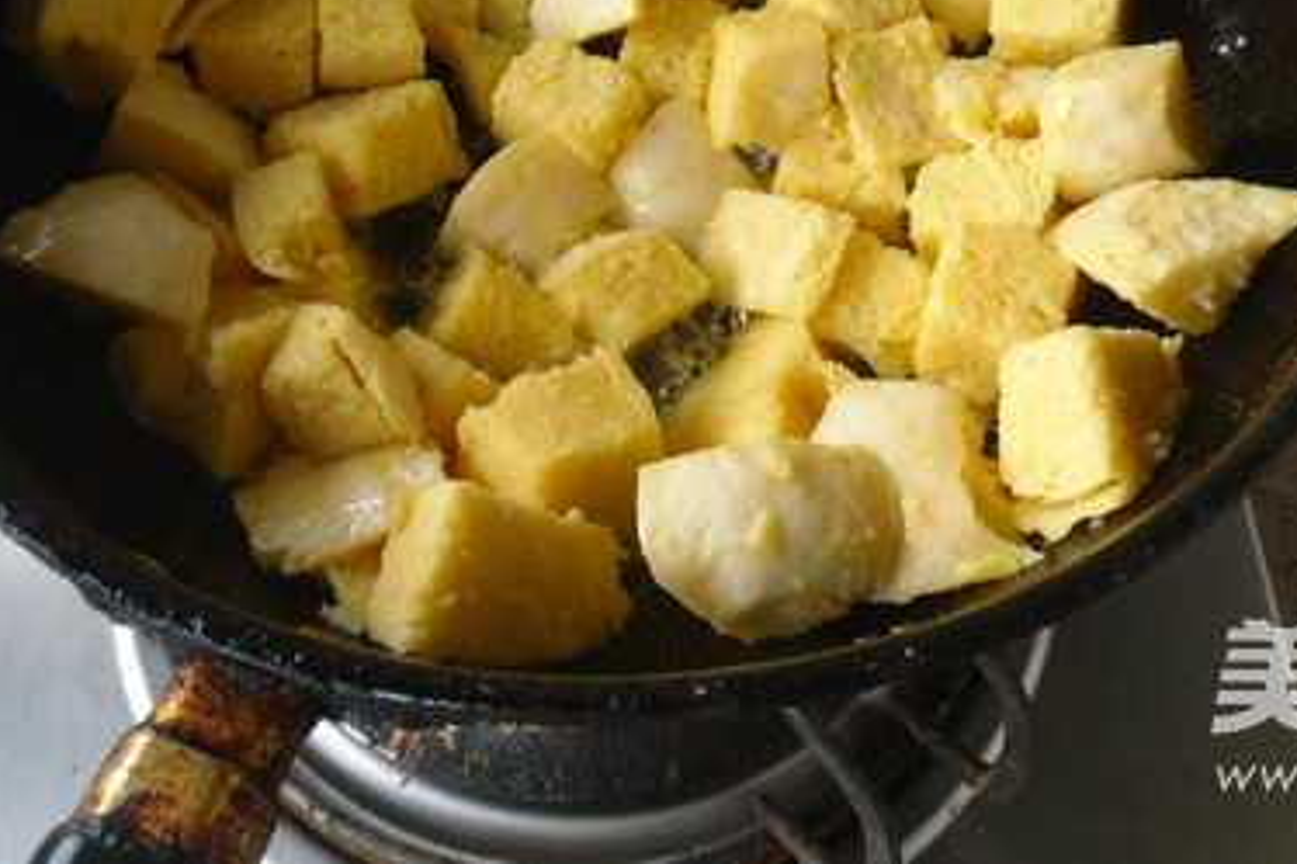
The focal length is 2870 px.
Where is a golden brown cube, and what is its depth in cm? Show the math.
Position in the image: (494, 581)
Edge pixels: (376, 577), (625, 591)
Apparent size = sqrt((625 - 376)**2 + (591 - 577)**2) = 249 px
True size ~ 4.5 cm
Depth = focal length * true size / apparent size = 2870 * 4.5 / 249 = 51.9 cm
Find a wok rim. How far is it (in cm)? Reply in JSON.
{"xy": [650, 685], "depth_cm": 47.3}
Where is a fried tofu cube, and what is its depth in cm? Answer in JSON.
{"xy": [1180, 244], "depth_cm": 57.0}
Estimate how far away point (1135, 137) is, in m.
0.593
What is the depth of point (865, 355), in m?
0.599
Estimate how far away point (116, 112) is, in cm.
60.5
